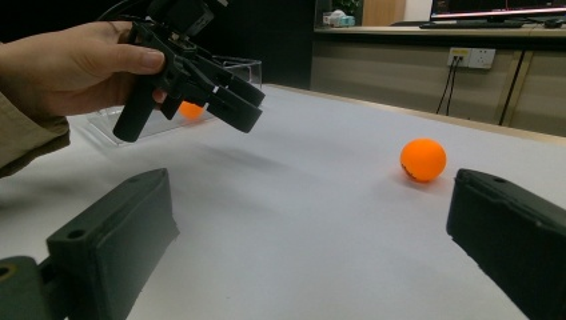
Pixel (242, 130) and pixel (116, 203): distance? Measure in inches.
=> roughly 6.8 inches
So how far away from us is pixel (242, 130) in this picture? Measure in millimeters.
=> That's 236 millimeters.
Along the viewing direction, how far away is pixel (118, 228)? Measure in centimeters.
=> It's about 6.2 centimeters away.
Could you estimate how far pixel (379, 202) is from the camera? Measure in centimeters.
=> Somewhere near 25.0 centimeters.
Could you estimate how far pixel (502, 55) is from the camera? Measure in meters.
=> Looks like 1.231 meters.
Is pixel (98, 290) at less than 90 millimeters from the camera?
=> Yes
